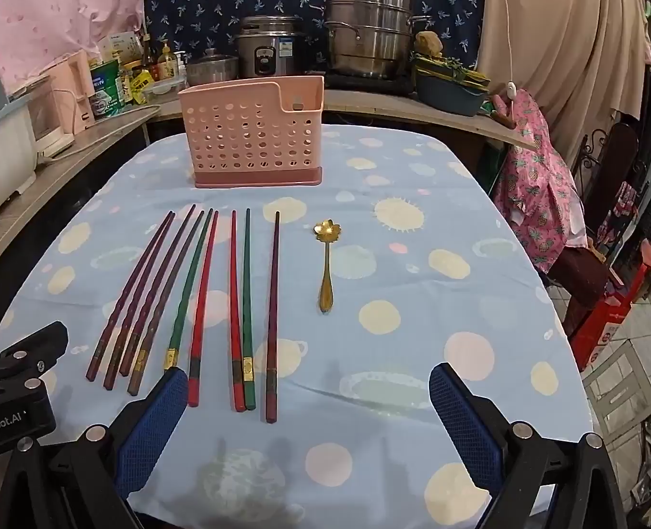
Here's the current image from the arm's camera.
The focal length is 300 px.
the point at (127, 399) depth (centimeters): 17.5
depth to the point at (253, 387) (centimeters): 19.2
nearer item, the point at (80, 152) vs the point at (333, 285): point at (333, 285)
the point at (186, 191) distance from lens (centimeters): 39.0
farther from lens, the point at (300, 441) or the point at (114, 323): point at (114, 323)
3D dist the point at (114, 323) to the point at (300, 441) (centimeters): 20.1
